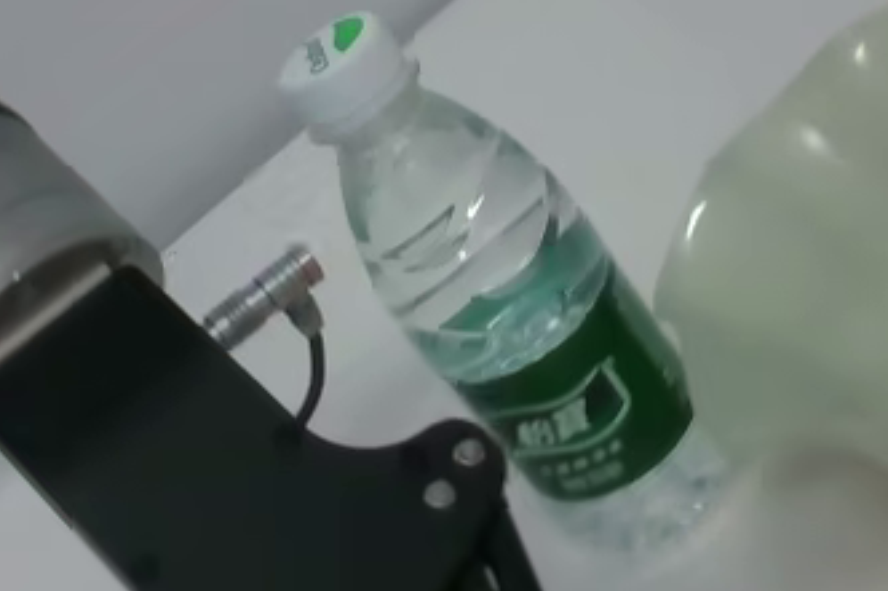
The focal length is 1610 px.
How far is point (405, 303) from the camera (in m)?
0.435
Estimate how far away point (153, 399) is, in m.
0.302
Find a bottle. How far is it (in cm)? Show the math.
Position in the image: (496, 308)
Endpoints: (316, 31), (686, 532)
Size in the image = √((686 − 316)² + (532 − 31)²) = 623 px
Real size ≈ 18.1 cm
Distance from the camera = focal length × real size / size in the image = 1610 × 18.1 / 623 = 46.8 cm
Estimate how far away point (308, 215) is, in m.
0.777
